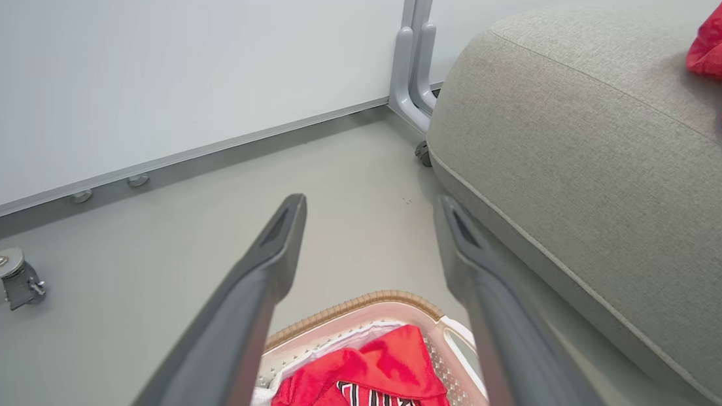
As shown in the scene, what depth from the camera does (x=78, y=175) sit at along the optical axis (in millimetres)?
496

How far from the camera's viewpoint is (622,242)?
0.345 m

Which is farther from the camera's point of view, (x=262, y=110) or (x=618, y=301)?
(x=262, y=110)

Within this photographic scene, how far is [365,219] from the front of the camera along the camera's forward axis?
1.963 ft

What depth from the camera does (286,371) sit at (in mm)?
328

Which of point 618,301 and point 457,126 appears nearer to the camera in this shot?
point 618,301

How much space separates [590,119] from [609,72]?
56 millimetres

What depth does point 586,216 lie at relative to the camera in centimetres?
36.7

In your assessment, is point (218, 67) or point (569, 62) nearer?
point (569, 62)

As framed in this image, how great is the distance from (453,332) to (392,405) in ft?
0.289

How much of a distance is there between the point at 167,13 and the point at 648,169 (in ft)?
1.992

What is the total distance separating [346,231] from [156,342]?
12.62 inches

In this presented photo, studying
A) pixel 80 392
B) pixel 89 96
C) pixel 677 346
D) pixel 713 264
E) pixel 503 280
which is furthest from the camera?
pixel 89 96

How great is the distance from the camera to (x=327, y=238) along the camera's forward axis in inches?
22.17

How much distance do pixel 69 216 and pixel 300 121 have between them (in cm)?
45.2

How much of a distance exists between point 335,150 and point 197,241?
344mm

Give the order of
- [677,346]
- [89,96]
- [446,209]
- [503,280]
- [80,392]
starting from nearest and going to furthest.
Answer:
[503,280] → [446,209] → [677,346] → [80,392] → [89,96]

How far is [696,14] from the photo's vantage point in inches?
17.23

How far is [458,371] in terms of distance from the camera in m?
0.323

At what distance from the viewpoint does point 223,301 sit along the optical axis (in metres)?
0.069

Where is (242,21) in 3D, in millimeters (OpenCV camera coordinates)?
(-182, -283, 478)

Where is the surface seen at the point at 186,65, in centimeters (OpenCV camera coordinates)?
(-26.8, -21.2, 47.7)

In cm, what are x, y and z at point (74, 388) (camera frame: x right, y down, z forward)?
(-35.4, 23.0, 38.5)
